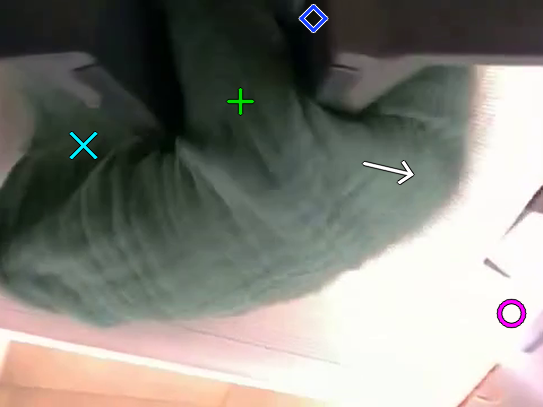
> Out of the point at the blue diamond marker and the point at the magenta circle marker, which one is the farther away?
the point at the magenta circle marker
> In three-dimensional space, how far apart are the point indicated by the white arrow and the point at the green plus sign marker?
4.3 cm
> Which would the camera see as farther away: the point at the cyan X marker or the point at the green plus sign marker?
the point at the cyan X marker
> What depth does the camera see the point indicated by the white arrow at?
8.7 cm
